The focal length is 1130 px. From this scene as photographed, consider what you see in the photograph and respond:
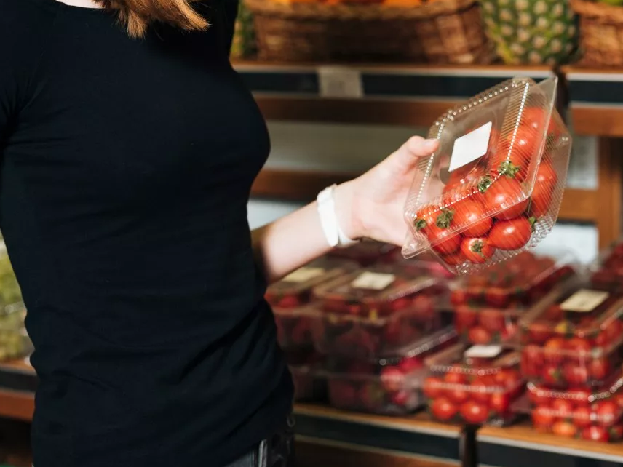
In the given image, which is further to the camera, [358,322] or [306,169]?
[306,169]

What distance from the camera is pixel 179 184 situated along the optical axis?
1407mm

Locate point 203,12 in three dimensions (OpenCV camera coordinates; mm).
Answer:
(-152, -313, 1613)

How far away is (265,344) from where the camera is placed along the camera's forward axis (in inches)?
62.5

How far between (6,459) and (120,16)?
254cm

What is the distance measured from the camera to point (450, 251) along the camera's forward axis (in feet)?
5.19

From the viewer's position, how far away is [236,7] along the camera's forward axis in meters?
1.75

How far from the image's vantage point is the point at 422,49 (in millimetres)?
2316

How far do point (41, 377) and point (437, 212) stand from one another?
22.6 inches

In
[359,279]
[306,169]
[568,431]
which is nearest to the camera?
[568,431]

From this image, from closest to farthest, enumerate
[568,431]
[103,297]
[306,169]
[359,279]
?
[103,297] → [568,431] → [359,279] → [306,169]

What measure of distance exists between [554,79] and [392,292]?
2.94ft

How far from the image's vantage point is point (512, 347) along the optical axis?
2.33 meters

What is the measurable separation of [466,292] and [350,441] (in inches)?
16.0

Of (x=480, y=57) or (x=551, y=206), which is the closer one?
(x=551, y=206)

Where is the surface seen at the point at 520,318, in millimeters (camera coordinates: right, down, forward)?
(437, 178, 2338)

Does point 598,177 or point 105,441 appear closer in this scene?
point 105,441

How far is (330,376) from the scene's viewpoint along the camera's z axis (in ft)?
7.90

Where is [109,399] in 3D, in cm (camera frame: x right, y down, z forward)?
(-26, 21, 144)

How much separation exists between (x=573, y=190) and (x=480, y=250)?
1.26m

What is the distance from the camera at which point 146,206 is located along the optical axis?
139 cm

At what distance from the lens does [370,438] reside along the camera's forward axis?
2.33 meters

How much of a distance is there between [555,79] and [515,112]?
11cm
